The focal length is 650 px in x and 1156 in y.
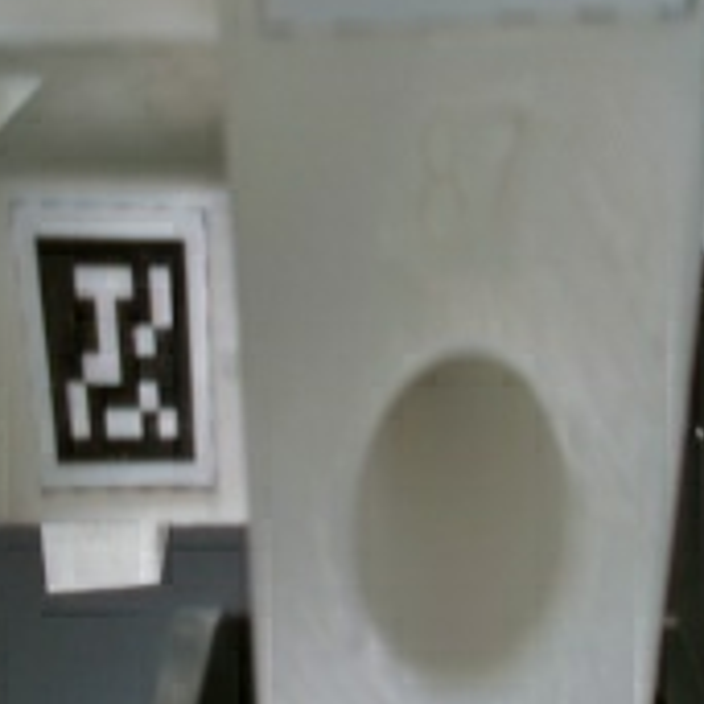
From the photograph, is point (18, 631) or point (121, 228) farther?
point (18, 631)

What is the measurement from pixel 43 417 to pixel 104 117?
0.03m

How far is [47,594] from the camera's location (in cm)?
22.5

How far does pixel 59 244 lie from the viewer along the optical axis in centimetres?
9.1

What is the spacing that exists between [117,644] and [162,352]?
15.6 cm

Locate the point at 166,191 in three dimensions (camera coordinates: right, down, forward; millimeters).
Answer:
(-26, -12, 91)

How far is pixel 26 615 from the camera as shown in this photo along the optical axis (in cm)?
22.7

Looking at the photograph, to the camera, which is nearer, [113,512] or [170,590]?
[113,512]

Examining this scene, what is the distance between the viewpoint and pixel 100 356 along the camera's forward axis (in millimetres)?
96

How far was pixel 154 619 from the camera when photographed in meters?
0.23

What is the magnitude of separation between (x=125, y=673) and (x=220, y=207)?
173 millimetres

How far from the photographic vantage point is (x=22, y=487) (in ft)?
0.33

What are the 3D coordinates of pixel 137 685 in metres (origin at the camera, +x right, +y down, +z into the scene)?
(-0.075, 0.066, 0.236)

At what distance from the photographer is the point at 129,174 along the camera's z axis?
91 mm

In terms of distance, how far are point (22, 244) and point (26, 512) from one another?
24 millimetres

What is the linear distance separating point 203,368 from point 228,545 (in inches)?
5.21

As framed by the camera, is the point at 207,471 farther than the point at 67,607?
No

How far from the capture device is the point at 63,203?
90 mm

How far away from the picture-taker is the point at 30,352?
95 mm

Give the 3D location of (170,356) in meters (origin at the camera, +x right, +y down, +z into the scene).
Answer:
(-0.026, 0.000, 0.096)
